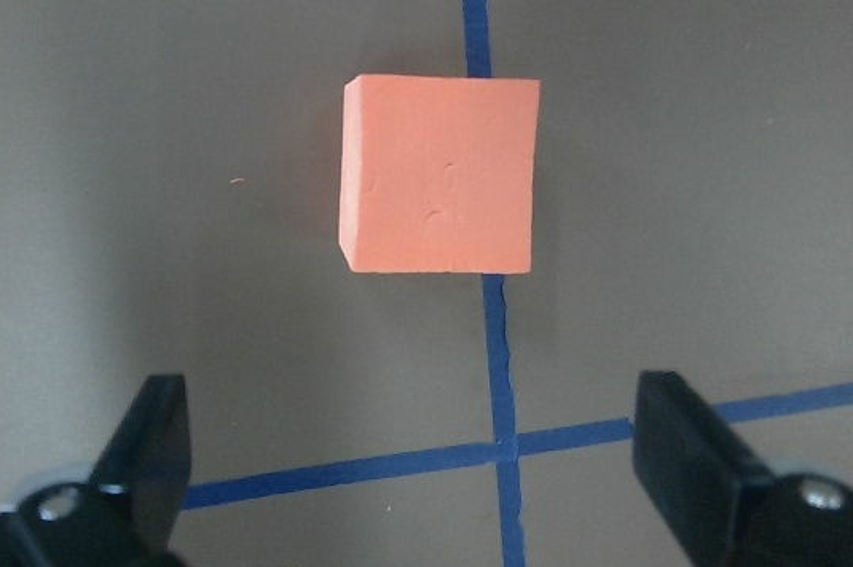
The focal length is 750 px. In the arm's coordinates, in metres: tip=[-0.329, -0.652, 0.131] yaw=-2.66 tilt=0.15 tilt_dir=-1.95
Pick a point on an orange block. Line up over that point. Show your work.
Orange block: pixel (436, 148)
Spot straight below the gripper: (352, 273)
Error right in the image: about 0.022 m
Error up in the image: about 0.051 m
Image right, in the arm's axes = (cos(yaw), sin(yaw)) = (cos(-2.66), sin(-2.66)) = (-0.886, -0.463)
Image up, in the arm's axes = (-sin(yaw), cos(yaw)) = (0.463, -0.886)
Move = error right * image right + error up * image up = 0.022 * (-0.886, -0.463) + 0.051 * (0.463, -0.886) = (0.004, -0.055) m
New position = tip + move = (-0.329, -0.652) + (0.004, -0.055) = (-0.325, -0.707) m
Distance to move = sqrt(0.004^2 + (-0.055)^2) = 0.055 m
Lined up to begin with (within 0.02 m)? 0.055 >= 0.02, so no
